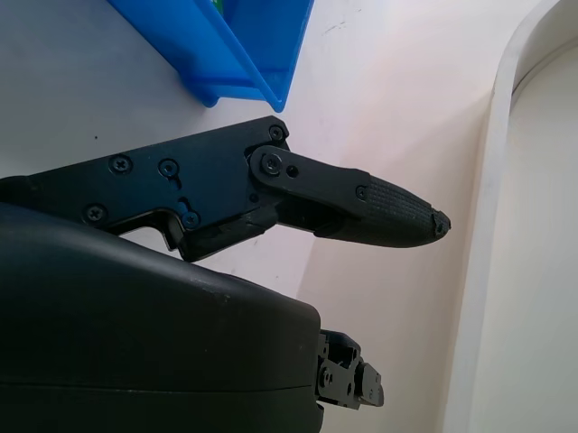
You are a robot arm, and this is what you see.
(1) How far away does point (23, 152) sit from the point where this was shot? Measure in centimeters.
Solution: 18.0
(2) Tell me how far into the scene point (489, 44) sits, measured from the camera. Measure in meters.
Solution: 0.808
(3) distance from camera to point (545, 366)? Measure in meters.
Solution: 0.565
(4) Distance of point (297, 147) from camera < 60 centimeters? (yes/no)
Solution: yes
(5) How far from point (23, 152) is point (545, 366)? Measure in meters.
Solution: 0.717
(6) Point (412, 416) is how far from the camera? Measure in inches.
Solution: 23.9
